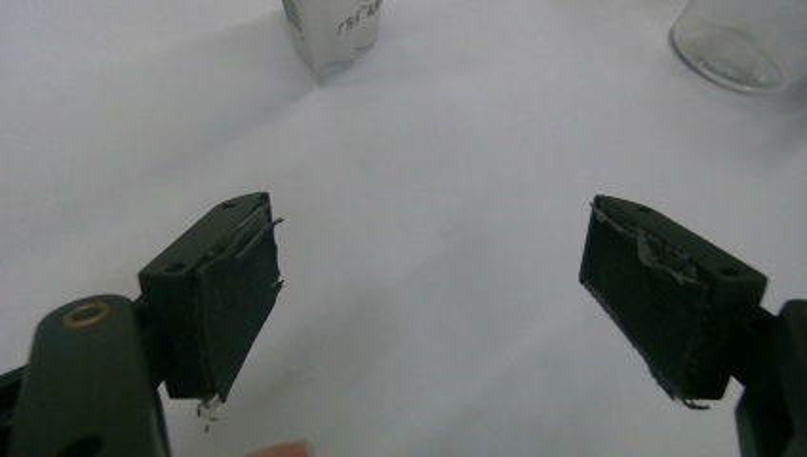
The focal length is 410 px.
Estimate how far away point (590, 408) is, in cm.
13.6
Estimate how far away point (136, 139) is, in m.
0.16
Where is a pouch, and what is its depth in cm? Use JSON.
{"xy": [330, 33], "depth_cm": 18.6}
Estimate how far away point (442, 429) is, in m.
0.13
